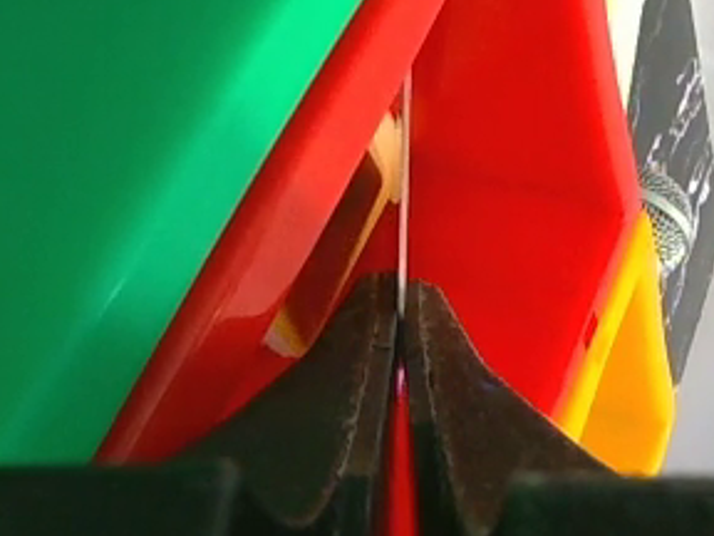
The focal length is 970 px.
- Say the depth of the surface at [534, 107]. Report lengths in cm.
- Approx. 18.4 cm
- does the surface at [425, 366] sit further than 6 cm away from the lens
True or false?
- True
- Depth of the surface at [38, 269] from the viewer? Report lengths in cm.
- Approx. 7.9 cm
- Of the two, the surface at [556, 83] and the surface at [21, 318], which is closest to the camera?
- The surface at [21, 318]
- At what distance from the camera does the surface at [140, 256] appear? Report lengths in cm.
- Approx. 7.9 cm
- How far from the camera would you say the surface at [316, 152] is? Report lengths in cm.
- Approx. 9.4 cm
